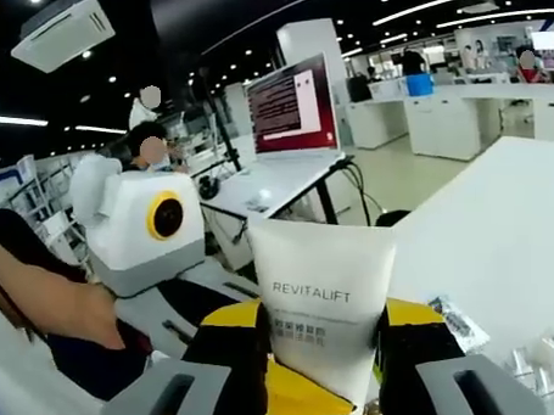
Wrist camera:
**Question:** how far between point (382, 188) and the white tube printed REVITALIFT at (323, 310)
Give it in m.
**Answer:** approx. 2.52 metres

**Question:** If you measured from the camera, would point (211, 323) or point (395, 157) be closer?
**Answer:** point (211, 323)

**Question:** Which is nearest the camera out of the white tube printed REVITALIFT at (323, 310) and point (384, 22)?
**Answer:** the white tube printed REVITALIFT at (323, 310)

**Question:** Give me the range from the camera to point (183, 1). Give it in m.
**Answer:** approx. 0.52 metres

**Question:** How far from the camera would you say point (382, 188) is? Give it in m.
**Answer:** approx. 2.38 metres

